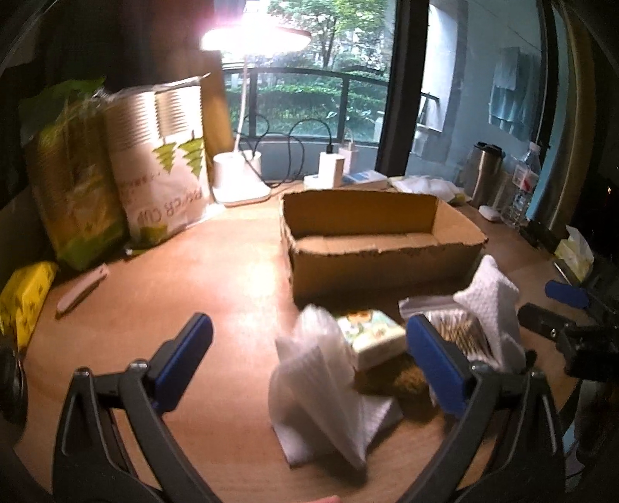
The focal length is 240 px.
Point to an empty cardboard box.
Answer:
(379, 248)

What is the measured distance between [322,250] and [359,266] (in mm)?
93

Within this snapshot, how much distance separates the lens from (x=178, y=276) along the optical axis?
0.252 meters

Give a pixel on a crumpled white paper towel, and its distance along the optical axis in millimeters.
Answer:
[491, 310], 144 millimeters

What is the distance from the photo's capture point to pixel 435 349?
7.9cm

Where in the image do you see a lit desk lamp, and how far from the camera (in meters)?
(240, 182), 0.414 meters

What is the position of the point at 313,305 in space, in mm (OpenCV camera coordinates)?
(6, 58, 241)

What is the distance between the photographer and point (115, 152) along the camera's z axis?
0.658 ft

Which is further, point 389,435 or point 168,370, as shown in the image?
point 389,435

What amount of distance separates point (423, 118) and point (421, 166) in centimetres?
56.9

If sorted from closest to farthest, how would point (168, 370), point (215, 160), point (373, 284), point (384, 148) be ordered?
1. point (168, 370)
2. point (373, 284)
3. point (215, 160)
4. point (384, 148)

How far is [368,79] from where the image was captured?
0.507 m

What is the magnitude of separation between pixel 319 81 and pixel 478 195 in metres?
0.501

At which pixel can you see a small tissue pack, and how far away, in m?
(371,337), 0.165 m

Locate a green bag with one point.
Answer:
(74, 186)

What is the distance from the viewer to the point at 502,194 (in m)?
0.459

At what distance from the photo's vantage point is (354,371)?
0.524ft

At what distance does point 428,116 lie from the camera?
1.951 m

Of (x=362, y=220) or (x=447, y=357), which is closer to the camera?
(x=447, y=357)

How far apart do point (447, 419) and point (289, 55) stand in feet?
2.346

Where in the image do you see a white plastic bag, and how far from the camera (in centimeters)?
(321, 383), 12.8 centimeters

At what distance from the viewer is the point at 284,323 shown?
8.70 inches

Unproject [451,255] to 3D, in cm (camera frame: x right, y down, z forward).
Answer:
(17.0, 0.7, 24.3)
